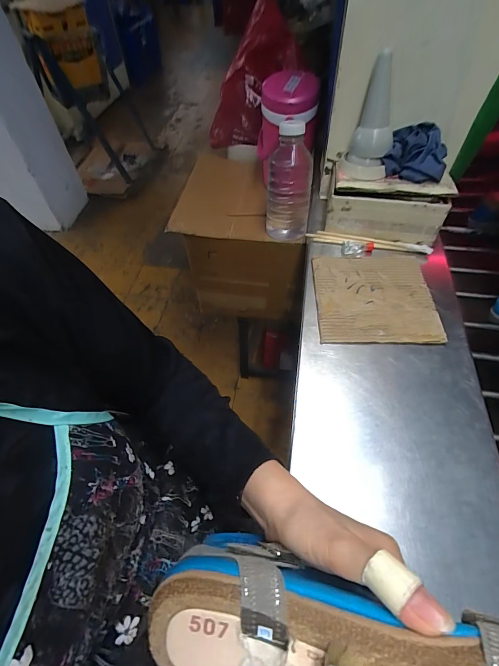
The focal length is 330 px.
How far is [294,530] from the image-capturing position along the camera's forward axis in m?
0.210

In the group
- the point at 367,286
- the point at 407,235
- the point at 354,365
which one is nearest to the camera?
the point at 354,365

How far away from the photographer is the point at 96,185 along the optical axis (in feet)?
7.737

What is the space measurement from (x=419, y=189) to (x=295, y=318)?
509 mm

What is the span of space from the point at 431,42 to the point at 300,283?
1.576 ft

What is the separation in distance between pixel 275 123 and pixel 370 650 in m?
0.817

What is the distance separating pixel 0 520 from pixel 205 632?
120 millimetres

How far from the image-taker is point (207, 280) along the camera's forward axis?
88.2 centimetres

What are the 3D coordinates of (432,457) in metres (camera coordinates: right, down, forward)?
(0.211, 0.144, 0.385)

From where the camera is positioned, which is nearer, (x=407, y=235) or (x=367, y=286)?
(x=367, y=286)

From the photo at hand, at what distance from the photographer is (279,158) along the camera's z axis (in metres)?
0.693

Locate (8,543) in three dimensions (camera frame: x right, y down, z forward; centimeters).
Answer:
(-11.6, 10.2, 16.2)

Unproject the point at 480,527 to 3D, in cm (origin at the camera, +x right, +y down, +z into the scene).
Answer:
(23.7, 19.9, 34.3)

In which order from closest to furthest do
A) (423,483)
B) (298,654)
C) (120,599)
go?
(298,654)
(120,599)
(423,483)

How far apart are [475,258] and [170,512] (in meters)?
0.718

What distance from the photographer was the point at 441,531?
0.339 metres

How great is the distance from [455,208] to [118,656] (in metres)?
0.899

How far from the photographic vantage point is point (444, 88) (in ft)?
1.741

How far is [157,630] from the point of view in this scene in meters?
0.183

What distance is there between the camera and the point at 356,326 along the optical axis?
1.611ft

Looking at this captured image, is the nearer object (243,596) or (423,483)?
(243,596)

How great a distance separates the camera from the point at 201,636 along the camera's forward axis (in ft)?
0.587

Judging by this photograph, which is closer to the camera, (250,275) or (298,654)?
(298,654)
